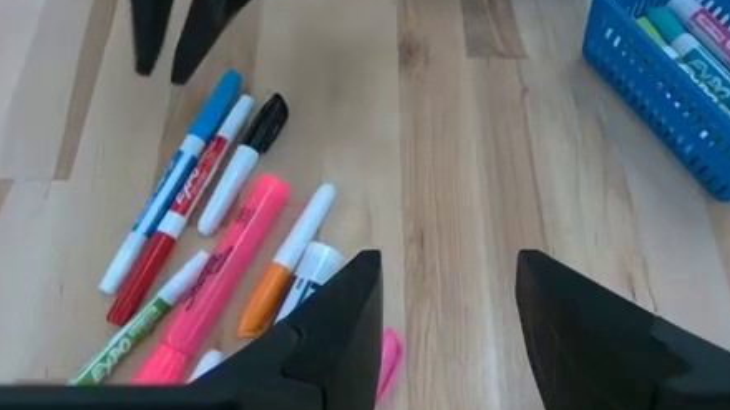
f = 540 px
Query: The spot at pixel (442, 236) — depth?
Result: approx. 28.5 centimetres
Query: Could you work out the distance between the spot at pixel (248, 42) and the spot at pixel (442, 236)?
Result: approx. 16.9 centimetres
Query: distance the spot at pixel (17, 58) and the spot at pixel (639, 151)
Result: approx. 37.1 centimetres
